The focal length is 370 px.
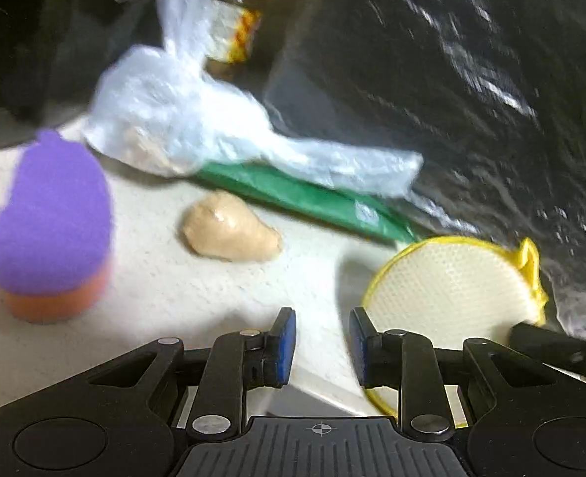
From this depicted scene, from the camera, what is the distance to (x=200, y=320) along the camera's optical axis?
0.187 metres

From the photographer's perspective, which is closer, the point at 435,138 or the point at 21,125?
the point at 21,125

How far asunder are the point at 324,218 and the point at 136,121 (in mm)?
142

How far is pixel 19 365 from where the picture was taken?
0.416 feet

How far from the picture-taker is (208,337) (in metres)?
0.182

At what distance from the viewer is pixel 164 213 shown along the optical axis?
0.224 metres

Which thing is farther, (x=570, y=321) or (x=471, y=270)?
(x=570, y=321)

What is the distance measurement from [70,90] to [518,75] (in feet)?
0.980

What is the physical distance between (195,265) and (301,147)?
11.0 cm

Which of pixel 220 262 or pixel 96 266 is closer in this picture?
pixel 96 266

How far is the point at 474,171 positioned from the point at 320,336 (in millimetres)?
164

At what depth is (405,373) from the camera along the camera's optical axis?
80mm

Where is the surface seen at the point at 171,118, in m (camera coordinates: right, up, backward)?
(-0.074, 0.071, -0.206)

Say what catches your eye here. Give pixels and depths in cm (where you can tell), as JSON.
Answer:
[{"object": "black trash bag", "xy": [517, 72], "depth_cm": 19.1}, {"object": "purple-and-orange sponge", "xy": [51, 226], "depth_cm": 14.8}, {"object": "flat green packet", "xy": [309, 196], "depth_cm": 25.6}, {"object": "crumpled clear plastic bag", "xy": [180, 117]}, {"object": "pale countertop", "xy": [145, 296], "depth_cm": 18.2}]

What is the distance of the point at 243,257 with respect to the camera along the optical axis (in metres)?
0.222

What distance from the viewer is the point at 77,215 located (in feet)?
0.517

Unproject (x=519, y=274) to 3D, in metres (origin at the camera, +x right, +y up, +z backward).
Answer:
(0.122, -0.021, -0.172)

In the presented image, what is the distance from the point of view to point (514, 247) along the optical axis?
0.271m
